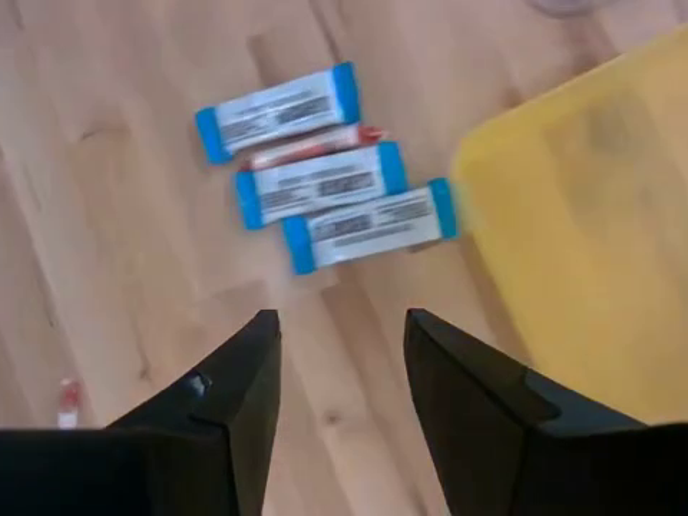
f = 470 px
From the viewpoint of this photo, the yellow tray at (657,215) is 25.9 cm away.
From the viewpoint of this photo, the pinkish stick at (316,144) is 26.1 cm away.
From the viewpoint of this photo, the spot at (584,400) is 7.0 cm away.
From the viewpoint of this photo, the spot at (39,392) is 28.8 cm away.
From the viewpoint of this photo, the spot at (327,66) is 27.0 cm away.
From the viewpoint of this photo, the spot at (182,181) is 27.8 cm away.
